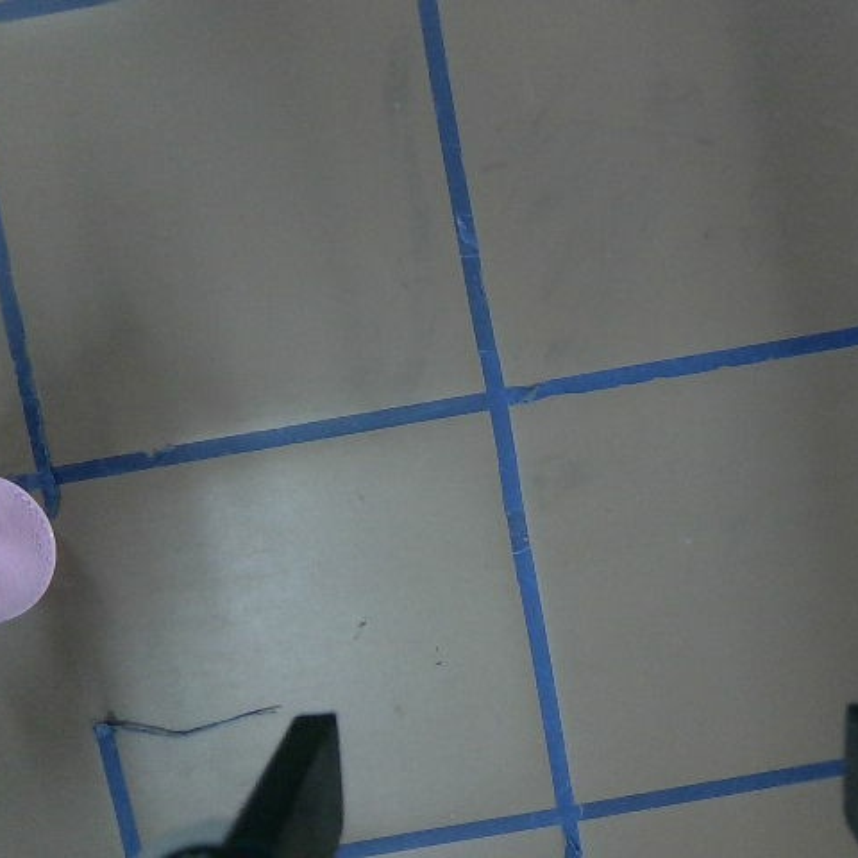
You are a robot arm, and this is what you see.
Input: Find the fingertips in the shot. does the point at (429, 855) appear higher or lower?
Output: lower
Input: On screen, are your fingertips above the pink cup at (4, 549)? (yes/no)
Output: no
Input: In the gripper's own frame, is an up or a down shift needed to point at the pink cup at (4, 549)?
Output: down
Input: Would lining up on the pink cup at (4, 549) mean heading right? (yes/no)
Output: no
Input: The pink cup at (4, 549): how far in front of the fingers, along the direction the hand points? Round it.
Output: 28 cm
